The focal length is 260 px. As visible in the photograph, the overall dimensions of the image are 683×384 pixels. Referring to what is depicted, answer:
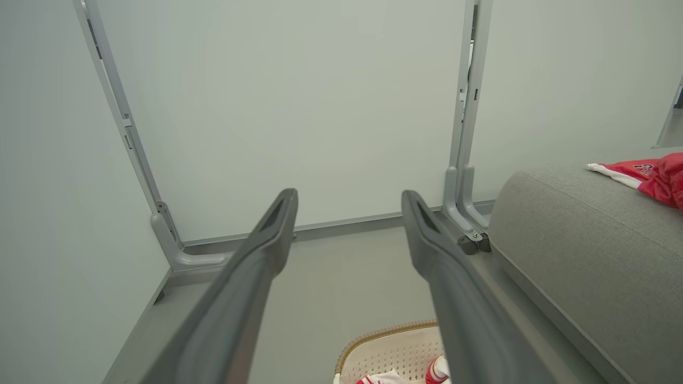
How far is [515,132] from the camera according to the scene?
2.944 feet

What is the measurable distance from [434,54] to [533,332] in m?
0.76

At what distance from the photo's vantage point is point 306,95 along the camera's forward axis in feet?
2.42

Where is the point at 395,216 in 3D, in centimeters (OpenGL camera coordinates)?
(19.5, -11.4, -95.5)

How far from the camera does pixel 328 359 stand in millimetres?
571

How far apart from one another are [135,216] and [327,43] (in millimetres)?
649

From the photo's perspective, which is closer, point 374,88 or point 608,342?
point 608,342

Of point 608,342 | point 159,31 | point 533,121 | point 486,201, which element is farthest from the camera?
point 486,201

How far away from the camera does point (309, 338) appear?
0.62m

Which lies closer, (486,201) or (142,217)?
(142,217)

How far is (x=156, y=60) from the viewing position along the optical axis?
25.17 inches

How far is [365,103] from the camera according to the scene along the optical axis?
778mm

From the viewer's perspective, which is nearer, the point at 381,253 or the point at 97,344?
the point at 97,344

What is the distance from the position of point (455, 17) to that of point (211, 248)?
3.446 feet

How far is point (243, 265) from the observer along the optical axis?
7.0 cm

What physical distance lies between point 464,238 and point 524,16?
0.69 meters

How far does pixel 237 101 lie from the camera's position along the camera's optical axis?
0.71 m

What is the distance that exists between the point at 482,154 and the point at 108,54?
1.12 meters

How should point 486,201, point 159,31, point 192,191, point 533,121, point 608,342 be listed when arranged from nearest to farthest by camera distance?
point 608,342
point 159,31
point 192,191
point 533,121
point 486,201

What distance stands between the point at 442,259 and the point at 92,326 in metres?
0.66

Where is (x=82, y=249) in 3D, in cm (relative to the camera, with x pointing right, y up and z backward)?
(-47.2, -11.8, -45.5)

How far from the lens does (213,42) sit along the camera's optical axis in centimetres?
64.6

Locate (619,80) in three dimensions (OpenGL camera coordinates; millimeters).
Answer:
(994, 375, -883)
